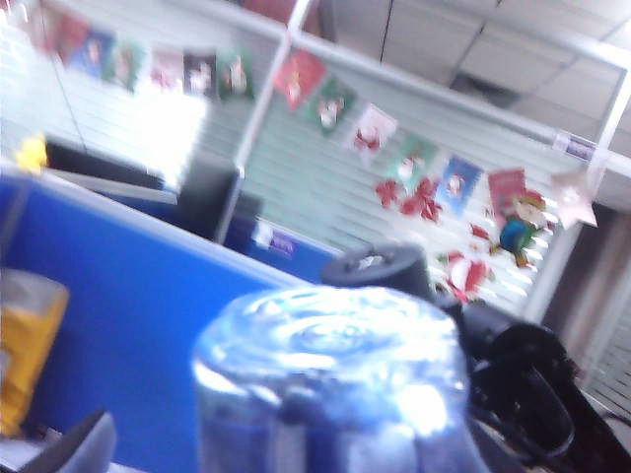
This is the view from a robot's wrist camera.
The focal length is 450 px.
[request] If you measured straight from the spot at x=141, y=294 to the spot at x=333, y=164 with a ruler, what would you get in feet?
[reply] 4.3 feet
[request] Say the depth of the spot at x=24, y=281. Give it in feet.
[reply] 2.4 feet
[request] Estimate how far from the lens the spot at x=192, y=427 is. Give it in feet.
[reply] 2.5 feet
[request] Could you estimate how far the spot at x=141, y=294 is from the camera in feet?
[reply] 2.5 feet
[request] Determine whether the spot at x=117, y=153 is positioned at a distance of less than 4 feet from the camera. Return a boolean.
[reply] false
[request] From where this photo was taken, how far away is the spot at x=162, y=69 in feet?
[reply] 6.6 feet
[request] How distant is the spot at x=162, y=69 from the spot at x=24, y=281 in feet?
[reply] 5.1 feet
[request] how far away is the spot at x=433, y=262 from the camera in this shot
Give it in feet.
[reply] 6.2 feet
